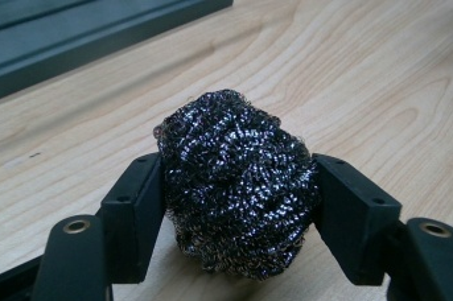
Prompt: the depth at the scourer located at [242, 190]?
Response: 7.1 centimetres

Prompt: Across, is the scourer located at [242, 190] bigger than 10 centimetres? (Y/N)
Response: N

